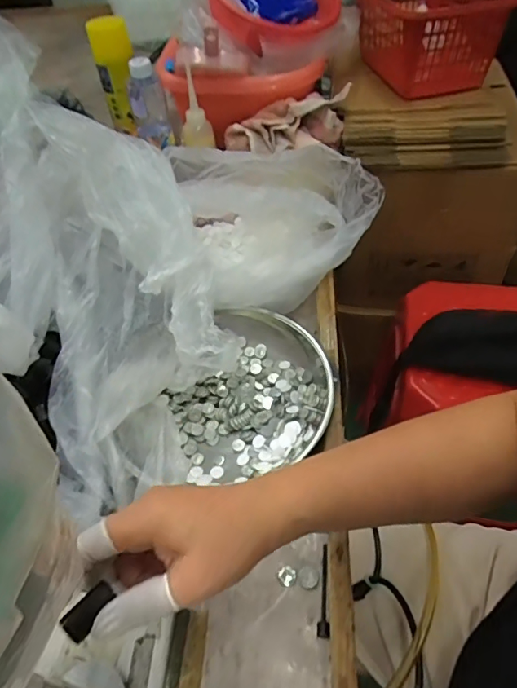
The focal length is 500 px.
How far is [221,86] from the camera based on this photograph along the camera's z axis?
2.548ft

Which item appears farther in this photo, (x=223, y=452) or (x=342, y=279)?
(x=342, y=279)

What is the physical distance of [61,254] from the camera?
498 millimetres

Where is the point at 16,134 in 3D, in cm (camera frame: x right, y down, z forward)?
(-23.2, -20.1, 47.8)

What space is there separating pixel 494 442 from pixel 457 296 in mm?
525

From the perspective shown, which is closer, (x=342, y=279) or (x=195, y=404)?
(x=195, y=404)

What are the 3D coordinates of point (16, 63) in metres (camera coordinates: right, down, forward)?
(-0.375, -0.434, 0.769)

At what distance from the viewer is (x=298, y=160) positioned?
55.8 cm

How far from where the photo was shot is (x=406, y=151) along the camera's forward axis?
74.7cm

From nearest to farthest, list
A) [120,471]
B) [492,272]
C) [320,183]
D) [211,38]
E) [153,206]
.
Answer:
[120,471] < [153,206] < [320,183] < [211,38] < [492,272]

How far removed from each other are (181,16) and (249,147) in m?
0.202

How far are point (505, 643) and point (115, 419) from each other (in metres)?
0.355

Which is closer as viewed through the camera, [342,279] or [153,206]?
[153,206]

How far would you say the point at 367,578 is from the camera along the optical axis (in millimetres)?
481

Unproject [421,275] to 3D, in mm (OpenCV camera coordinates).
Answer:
(312, -131, 946)

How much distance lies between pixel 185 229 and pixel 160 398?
177 mm

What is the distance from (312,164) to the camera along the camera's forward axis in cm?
57.2

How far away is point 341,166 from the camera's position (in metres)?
0.548

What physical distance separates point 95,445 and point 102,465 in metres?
0.019

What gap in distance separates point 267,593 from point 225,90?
0.711 meters

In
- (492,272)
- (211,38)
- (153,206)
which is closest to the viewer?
(153,206)

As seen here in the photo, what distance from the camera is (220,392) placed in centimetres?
53.2

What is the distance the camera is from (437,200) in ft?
2.687
